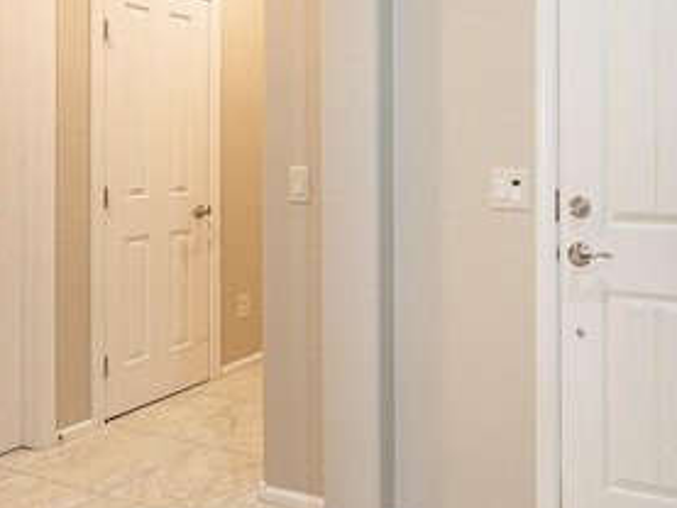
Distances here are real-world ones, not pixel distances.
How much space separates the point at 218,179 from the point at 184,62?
63 cm

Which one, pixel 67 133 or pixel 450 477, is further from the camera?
pixel 67 133

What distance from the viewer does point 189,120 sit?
12.2 ft

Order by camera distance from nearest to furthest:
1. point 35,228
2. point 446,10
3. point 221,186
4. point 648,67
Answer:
point 648,67 < point 446,10 < point 35,228 < point 221,186

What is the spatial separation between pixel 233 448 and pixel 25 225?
1.23m

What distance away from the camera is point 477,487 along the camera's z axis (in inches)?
84.1

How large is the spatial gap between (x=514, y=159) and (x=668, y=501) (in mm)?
1003

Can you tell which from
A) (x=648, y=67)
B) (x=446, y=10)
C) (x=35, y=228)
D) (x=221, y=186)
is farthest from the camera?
(x=221, y=186)

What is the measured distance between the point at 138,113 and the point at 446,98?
1.90 meters

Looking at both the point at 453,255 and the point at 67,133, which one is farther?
the point at 67,133

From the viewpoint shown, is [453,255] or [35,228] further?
[35,228]

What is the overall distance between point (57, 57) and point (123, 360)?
1370 millimetres

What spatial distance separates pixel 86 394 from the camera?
11.1 ft

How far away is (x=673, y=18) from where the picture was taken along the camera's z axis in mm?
1609

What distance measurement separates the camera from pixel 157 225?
3.62 metres

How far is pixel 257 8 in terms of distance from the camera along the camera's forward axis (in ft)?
13.2

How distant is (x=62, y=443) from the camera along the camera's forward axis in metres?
3.30

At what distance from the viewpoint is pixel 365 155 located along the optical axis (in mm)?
2099

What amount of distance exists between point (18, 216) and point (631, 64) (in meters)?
2.51

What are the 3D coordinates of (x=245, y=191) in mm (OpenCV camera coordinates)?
(-484, -365, 4056)

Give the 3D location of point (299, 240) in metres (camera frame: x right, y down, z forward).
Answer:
(-0.11, -0.06, 2.43)

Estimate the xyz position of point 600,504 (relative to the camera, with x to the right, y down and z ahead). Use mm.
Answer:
(725, 684, 1924)

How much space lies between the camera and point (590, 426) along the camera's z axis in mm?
1905
